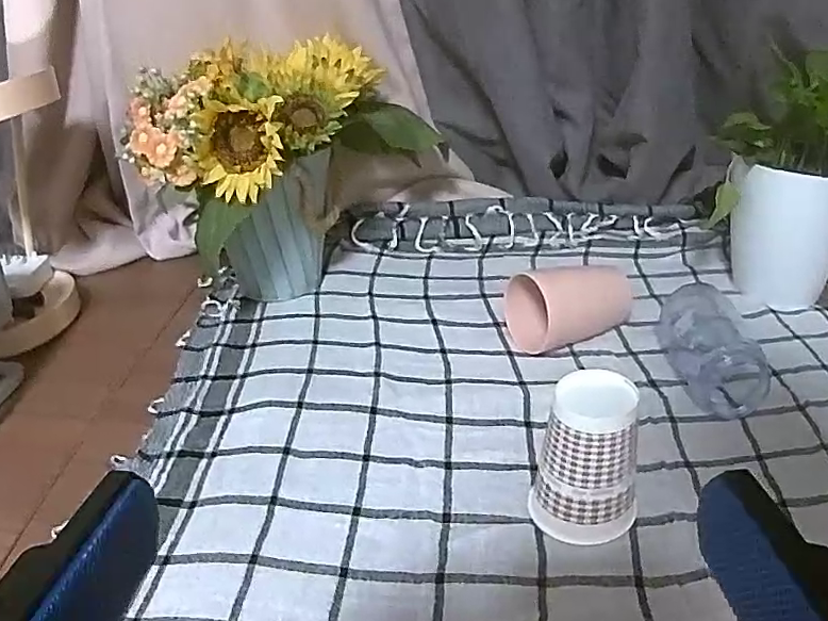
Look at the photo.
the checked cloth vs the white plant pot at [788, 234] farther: white plant pot
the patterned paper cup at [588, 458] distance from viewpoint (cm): 36.1
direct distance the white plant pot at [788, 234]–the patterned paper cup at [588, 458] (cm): 38.7
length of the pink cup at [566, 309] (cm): 12.4
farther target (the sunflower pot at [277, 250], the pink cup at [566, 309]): sunflower pot
